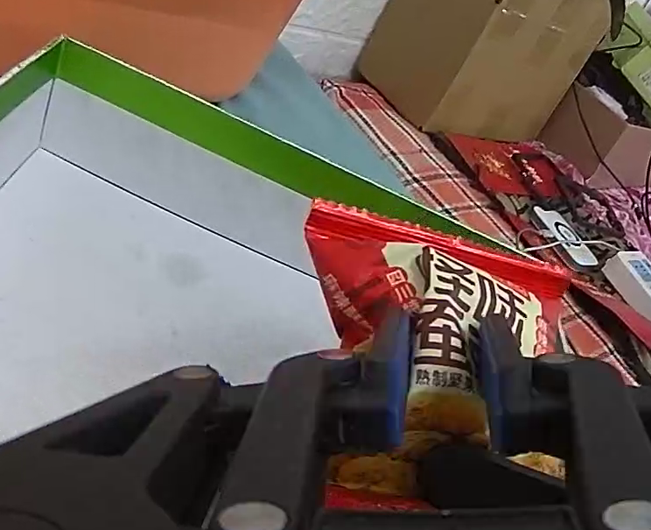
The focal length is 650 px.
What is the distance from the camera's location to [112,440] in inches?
3.43

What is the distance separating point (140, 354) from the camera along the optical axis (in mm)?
269

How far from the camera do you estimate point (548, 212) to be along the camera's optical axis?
2.441ft

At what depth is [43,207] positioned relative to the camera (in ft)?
0.98

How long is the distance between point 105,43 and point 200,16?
5.7cm

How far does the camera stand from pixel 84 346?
25.8cm

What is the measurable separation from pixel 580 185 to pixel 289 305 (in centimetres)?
61.5

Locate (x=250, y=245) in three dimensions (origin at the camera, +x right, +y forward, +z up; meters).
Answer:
(-0.039, 0.342, 0.010)

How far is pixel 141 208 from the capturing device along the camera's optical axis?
0.33m

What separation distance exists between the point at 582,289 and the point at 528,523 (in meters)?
0.59

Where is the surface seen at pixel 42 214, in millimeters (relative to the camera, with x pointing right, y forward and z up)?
(-138, 295, 20)

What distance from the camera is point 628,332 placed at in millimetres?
608

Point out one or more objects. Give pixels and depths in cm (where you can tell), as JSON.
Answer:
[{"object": "red snack bag", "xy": [437, 265]}, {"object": "open green box", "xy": [52, 64], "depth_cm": 28.2}, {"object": "cardboard box", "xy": [480, 21], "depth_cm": 66.1}]

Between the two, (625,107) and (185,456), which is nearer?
(185,456)

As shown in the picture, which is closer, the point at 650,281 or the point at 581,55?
the point at 650,281

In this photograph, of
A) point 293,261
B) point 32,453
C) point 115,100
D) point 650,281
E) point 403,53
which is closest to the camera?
point 32,453

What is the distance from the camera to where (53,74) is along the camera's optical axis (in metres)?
0.29

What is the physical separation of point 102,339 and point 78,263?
4.2cm
